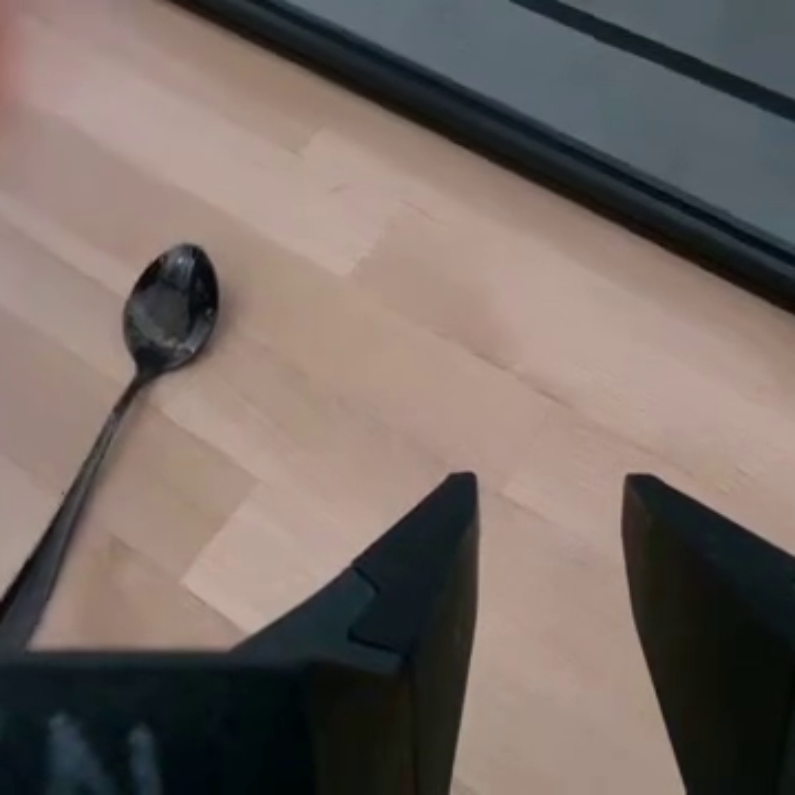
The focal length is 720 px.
the spoon at 173,312 left/right of gripper: left
